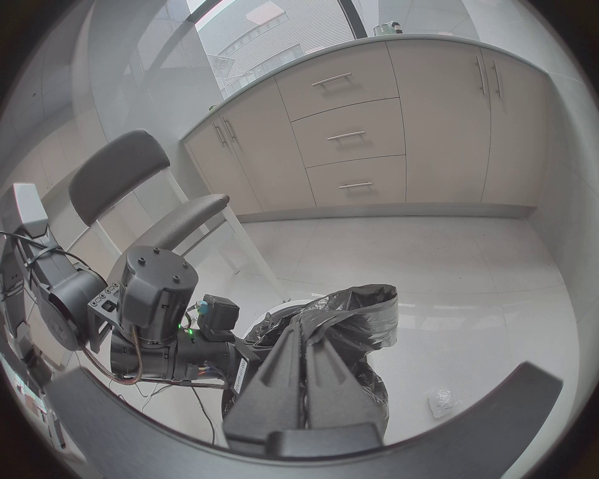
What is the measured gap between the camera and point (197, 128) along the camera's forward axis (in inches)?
29.63

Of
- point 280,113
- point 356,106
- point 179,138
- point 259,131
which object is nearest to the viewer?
point 356,106

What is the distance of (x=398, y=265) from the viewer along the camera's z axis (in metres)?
0.56

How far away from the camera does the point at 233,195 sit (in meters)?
1.04

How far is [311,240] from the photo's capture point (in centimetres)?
85.3

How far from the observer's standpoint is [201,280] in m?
0.88

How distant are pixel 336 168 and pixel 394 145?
26.8cm

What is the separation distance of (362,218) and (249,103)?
82.1 cm

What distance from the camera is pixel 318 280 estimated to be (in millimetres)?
633

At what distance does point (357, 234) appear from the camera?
2.531ft

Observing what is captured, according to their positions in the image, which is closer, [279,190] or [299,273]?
[299,273]

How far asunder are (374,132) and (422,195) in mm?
349

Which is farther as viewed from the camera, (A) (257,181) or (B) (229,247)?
(B) (229,247)

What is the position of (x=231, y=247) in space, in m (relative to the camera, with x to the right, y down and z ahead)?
(-0.472, 0.051, 1.059)

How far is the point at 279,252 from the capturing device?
2.815ft

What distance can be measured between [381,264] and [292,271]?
378mm

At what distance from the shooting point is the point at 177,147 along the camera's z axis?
0.84 meters

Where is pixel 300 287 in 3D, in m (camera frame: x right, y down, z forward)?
(0.004, 0.193, 0.635)

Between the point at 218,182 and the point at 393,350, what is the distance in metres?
1.26

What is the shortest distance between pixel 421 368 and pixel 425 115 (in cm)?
80.4

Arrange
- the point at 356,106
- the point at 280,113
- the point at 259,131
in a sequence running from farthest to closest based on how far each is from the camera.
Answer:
the point at 259,131 → the point at 280,113 → the point at 356,106

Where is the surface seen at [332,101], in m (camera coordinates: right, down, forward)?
(0.126, -0.530, 0.497)

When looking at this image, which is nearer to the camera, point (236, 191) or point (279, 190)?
point (279, 190)
